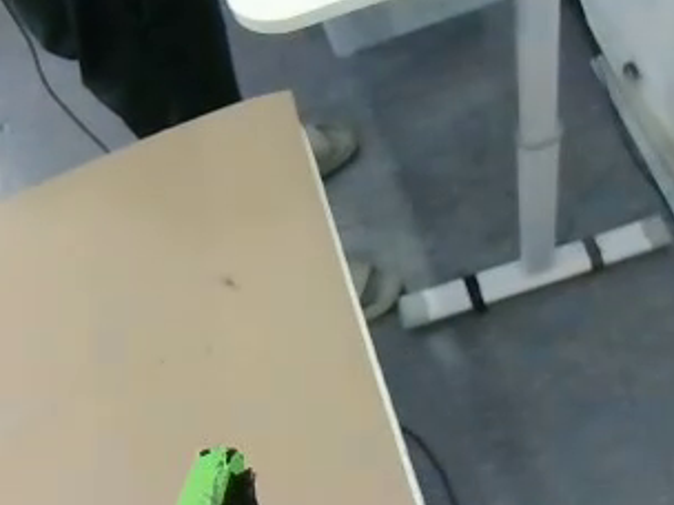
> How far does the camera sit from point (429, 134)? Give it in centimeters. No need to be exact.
About 173 centimeters from the camera.
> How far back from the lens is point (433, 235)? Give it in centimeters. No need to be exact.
It's about 159 centimeters away.
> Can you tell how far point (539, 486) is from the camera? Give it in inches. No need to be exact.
51 inches.
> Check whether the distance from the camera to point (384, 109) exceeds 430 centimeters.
No.
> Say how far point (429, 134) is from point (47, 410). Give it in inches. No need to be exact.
Roughly 53 inches in a straight line.
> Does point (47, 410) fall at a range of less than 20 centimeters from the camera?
No.
